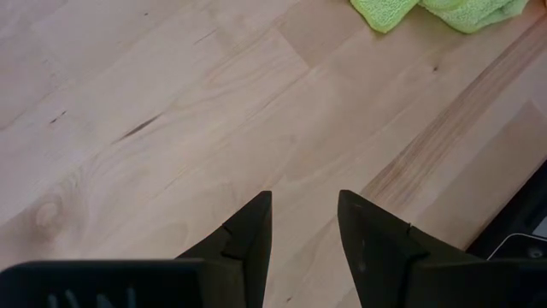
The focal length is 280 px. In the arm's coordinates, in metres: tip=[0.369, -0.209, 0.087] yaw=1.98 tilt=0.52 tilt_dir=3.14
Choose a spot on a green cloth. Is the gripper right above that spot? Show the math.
Green cloth: at (467, 14)
Where the gripper would land: (262, 199)
Gap right in the picture ≈ 0.151 m
Gap up in the picture ≈ 0.139 m
Picture right, in the arm's axes = (cos(yaw), sin(yaw)) = (cos(1.98), sin(1.98)) = (-0.398, 0.917)
Picture up, in the arm's axes = (-sin(yaw), cos(yaw)) = (-0.917, -0.398)
Move = gap right · picture right + gap up · picture up = 0.151 · (-0.398, 0.917) + 0.139 · (-0.917, -0.398) = (-0.188, 0.083) m
Target = tip + move = (0.369, -0.209) + (-0.188, 0.083) = (0.181, -0.126) m
Distance to move = √((-0.188)² + 0.083²) = 0.206 m
Lined up (within 0.02 m)? 0.206 ≥ 0.02, so no
